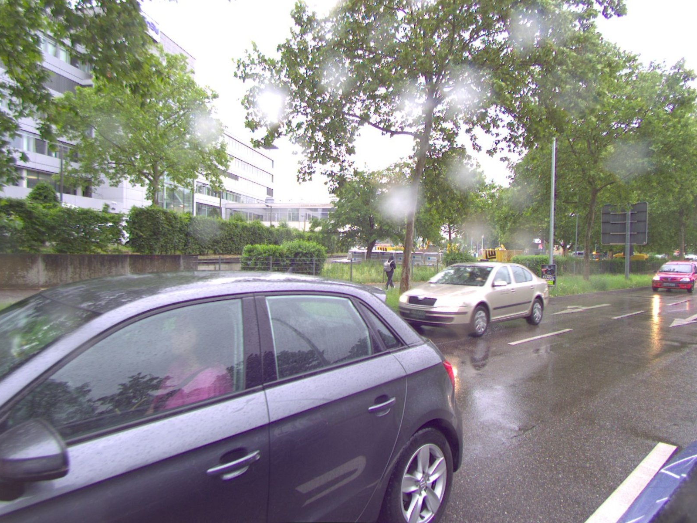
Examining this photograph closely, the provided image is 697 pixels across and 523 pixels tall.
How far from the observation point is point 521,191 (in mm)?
26128

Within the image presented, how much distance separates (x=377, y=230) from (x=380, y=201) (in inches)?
94.0

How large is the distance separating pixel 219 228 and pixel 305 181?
9.99 meters

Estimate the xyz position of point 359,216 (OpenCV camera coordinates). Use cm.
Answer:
(82, -348, 3482)

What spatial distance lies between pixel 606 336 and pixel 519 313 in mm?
1636

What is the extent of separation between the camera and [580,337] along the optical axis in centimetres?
865

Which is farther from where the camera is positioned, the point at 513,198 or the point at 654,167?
the point at 513,198

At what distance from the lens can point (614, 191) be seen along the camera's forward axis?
28164 mm

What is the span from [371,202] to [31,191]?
24.8 meters

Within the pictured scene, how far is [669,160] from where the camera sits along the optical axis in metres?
19.5

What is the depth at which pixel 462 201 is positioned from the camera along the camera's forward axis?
55.8ft

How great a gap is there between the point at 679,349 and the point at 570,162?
58.7ft

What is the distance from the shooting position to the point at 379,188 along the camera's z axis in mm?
38592

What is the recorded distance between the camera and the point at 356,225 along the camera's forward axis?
1304 inches

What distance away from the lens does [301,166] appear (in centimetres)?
1366

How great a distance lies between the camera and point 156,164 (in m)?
30.2

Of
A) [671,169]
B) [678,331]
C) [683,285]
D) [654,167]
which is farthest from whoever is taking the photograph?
[654,167]

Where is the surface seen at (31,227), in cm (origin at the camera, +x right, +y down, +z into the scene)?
(-1086, -113, 1426)

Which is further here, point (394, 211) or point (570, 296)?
point (394, 211)

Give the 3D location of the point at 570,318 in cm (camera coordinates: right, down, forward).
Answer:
(575, 143, 1159)

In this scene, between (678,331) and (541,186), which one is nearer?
(678,331)

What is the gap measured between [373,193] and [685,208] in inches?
1236

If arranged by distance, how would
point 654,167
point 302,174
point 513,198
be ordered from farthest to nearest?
point 513,198 → point 654,167 → point 302,174
